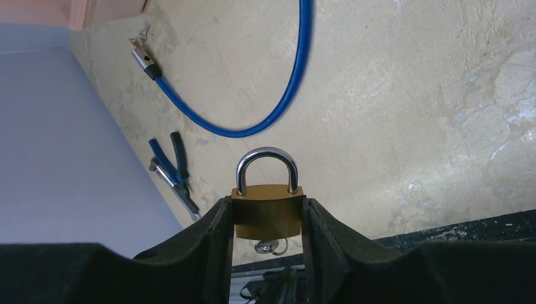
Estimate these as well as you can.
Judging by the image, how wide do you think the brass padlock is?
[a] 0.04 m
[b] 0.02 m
a
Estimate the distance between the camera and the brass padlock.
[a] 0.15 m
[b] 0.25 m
a
